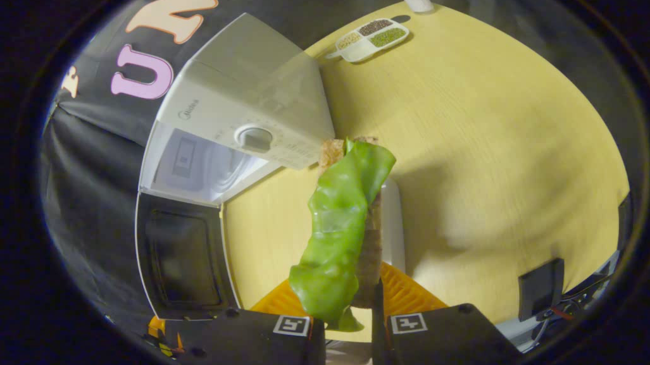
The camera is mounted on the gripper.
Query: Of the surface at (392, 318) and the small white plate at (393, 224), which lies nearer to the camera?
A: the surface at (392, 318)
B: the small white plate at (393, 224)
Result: A
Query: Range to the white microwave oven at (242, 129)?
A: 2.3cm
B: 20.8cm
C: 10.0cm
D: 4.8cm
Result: B
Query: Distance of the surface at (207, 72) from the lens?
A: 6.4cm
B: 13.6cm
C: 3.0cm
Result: B
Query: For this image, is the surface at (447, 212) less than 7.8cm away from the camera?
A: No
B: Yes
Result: A
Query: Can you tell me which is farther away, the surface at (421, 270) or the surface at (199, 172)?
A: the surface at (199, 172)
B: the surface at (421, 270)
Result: A
